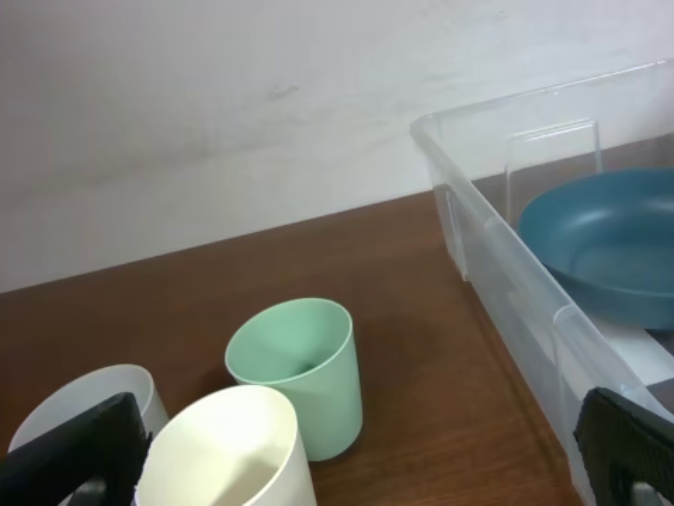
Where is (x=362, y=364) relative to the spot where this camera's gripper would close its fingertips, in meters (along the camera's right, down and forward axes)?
(0.016, 0.055, 0.269)

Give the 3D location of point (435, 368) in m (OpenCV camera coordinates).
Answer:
(0.075, 0.087, 0.339)

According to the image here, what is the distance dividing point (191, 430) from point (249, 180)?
16.36 inches

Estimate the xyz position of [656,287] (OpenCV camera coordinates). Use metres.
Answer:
(0.254, 0.027, 0.345)

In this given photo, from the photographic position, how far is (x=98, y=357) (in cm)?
46.9

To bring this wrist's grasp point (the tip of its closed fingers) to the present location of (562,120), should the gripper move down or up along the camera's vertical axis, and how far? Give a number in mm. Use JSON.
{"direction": "up", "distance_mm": 163}

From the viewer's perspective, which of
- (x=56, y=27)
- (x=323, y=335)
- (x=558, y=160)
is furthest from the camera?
(x=56, y=27)

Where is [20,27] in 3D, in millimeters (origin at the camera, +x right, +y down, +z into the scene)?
(-348, -249, 522)

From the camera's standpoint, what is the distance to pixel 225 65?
0.547m

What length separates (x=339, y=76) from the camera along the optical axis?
0.558 metres

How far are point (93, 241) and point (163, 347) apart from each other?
0.270 meters

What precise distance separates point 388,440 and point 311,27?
456 mm

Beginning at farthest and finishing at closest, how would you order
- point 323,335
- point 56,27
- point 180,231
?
1. point 180,231
2. point 56,27
3. point 323,335

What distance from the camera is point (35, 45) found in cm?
53.1

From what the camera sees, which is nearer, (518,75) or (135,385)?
(135,385)

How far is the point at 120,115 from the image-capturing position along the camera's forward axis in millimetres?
568

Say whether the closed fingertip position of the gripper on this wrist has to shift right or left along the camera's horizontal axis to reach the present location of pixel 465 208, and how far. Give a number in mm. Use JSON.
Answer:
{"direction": "right", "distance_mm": 74}

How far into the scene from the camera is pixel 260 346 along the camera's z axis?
0.306 meters

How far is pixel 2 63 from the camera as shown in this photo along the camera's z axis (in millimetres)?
538

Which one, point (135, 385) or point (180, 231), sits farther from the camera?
point (180, 231)

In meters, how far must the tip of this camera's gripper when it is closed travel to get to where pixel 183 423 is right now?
0.175

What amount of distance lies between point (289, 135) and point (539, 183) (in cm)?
30.8

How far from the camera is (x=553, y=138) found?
17.17 inches

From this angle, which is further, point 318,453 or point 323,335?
point 323,335

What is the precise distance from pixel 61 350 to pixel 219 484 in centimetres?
33.0

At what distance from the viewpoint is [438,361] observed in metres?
0.345

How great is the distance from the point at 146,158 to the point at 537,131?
0.464 m
